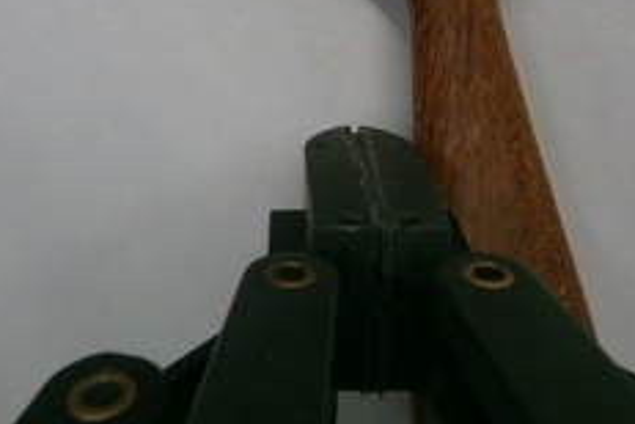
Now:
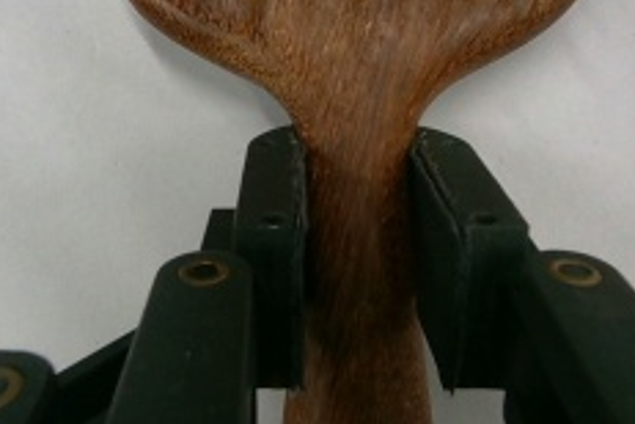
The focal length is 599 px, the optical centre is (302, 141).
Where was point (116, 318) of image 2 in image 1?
[238, 135]
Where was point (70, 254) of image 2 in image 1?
[195, 85]
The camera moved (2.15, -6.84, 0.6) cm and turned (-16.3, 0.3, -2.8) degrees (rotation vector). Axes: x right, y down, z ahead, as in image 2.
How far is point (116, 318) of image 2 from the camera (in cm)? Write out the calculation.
Same point in image 1: (238, 135)
Lens distortion: small
Without the rotation = (238, 135) rotated by (16.3, -0.3, 2.8) degrees = (237, -44)
Disparity in y = -44 - 318 = -362 px
Pixels from centre = -44 - 141 = -185 px
Depth = (focal length × move down - pixels from centre × move ahead) / disparity = (599 × (-6.84) - (-185) × 0.6) / (-362) = (-4097.16 - (-111)) / (-362) = -3986.16 / (-362) = 11.0 cm
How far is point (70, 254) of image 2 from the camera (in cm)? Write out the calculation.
Same point in image 1: (195, 85)
Lens distortion: small
Without the rotation = (195, 85) rotated by (16.3, -0.3, 2.8) degrees = (191, -103)
Disparity in y = -103 - 254 = -357 px
Pixels from centre = -103 - 141 = -244 px
Depth = (focal length × move down - pixels from centre × move ahead) / disparity = (599 × (-6.84) - (-244) × 0.6) / (-357) = (-4097.16 - (-146.4)) / (-357) = -3950.76 / (-357) = 11.1 cm
